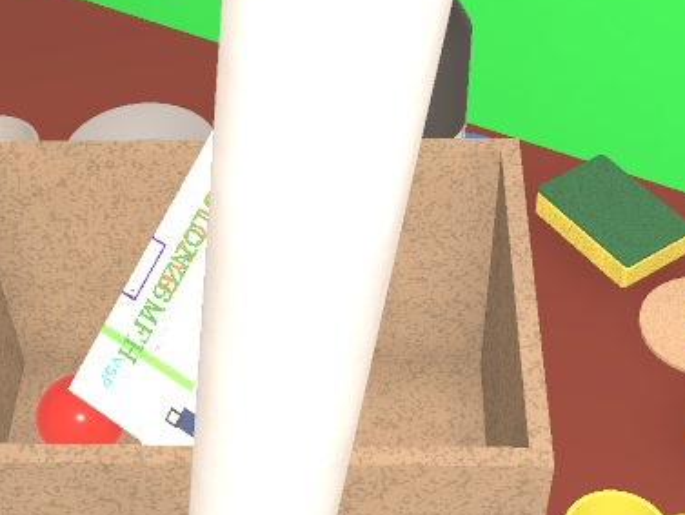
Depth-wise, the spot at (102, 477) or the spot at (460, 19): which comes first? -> spot at (102, 477)
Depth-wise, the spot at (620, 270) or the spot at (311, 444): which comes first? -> spot at (311, 444)
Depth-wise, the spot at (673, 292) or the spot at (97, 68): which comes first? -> spot at (673, 292)
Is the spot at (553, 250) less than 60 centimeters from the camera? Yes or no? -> No.
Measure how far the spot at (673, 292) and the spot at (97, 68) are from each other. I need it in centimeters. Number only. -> 58.9
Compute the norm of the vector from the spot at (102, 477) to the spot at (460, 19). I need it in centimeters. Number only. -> 41.0
